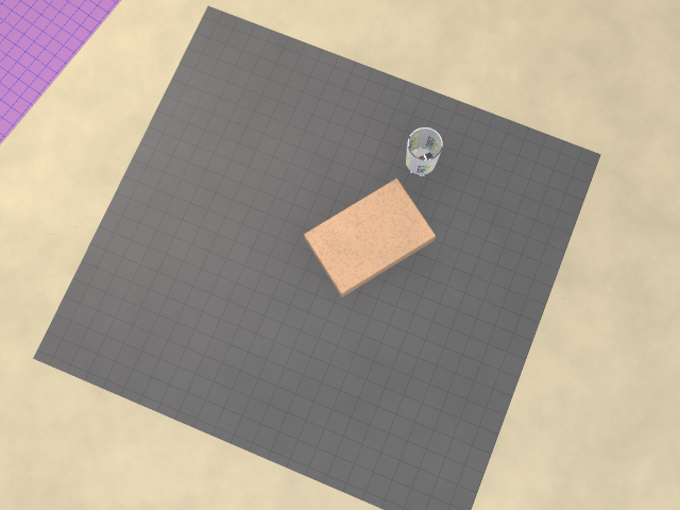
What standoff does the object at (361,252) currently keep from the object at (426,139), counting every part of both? 17 millimetres.
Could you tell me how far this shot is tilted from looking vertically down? 13°.
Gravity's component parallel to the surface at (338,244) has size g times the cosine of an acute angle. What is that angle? 90°.
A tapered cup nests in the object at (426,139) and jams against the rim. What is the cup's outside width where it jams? 30 millimetres.
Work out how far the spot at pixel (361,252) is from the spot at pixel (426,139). 123 millimetres.
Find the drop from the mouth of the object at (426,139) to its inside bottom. 46 millimetres.
